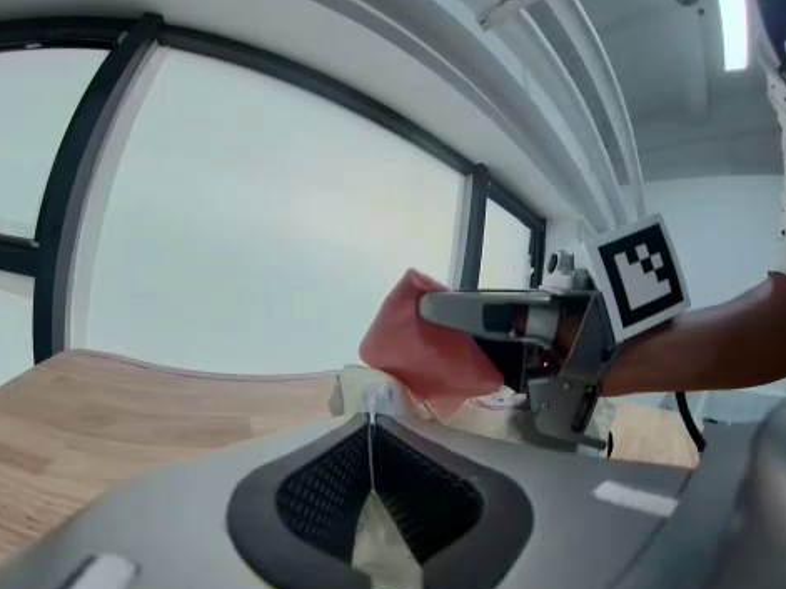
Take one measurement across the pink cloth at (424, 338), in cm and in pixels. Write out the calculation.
True size: about 12.4 cm
Endpoints: (381, 307), (495, 389)
Apparent size = sqrt((495 - 381)^2 + (389 - 307)^2) = 140 px
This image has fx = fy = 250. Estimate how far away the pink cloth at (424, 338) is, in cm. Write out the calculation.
Depth = focal length * true size / apparent size = 250 * 12.4 / 140 = 22.1 cm
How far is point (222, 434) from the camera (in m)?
0.266
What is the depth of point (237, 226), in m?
0.779
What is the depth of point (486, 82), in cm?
88.3
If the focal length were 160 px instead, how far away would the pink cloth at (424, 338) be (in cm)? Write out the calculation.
Depth = focal length * true size / apparent size = 160 * 12.4 / 140 = 14.2 cm
